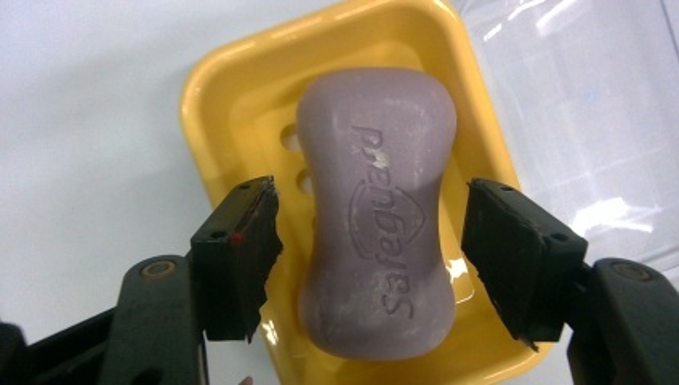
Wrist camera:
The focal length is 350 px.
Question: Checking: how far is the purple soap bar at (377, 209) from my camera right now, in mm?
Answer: Roughly 95 mm from the viewpoint.

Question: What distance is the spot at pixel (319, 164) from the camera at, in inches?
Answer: 3.8 in, roughly.

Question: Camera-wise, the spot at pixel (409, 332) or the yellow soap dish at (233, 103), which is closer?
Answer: The spot at pixel (409, 332) is closer to the camera.

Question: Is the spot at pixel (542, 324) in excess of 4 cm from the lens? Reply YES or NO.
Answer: YES

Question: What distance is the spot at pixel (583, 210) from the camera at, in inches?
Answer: It's roughly 5.7 in from the lens.

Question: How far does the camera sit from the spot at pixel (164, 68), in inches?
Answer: It's 5.5 in away.

